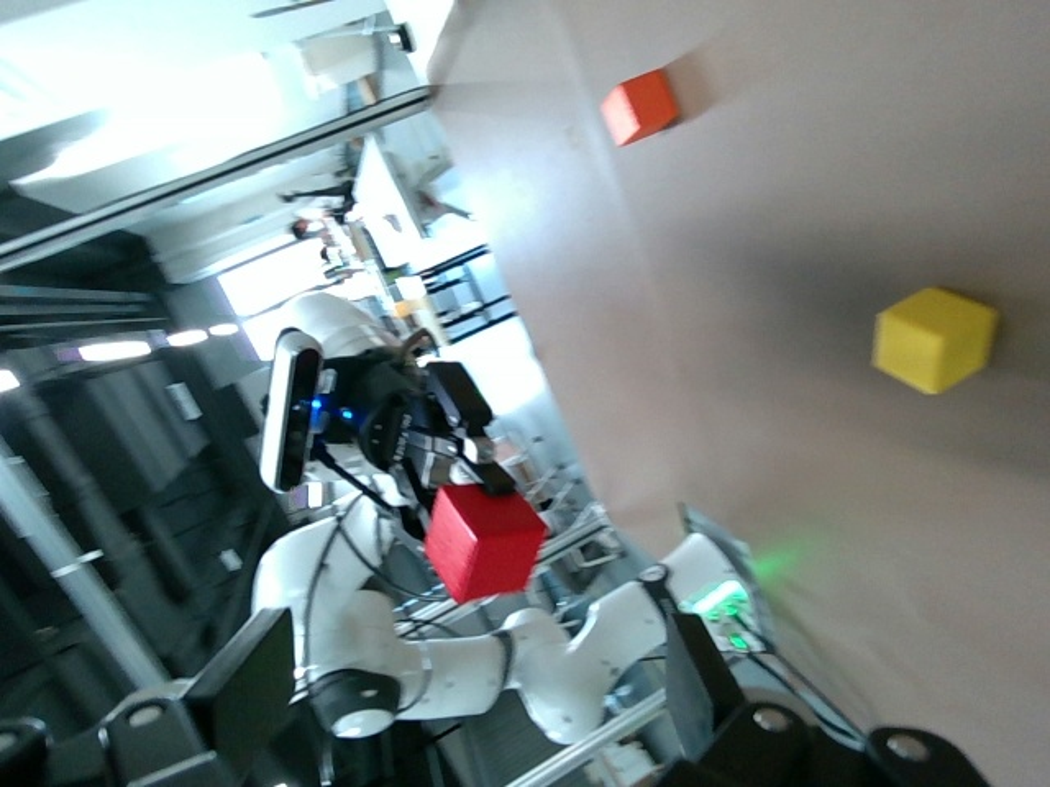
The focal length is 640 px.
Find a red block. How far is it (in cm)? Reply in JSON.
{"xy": [483, 540], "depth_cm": 39.1}
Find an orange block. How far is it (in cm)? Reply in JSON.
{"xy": [640, 107], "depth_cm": 62.4}
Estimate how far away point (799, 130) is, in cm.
50.2
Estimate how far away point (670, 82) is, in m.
0.62
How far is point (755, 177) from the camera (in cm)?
57.4
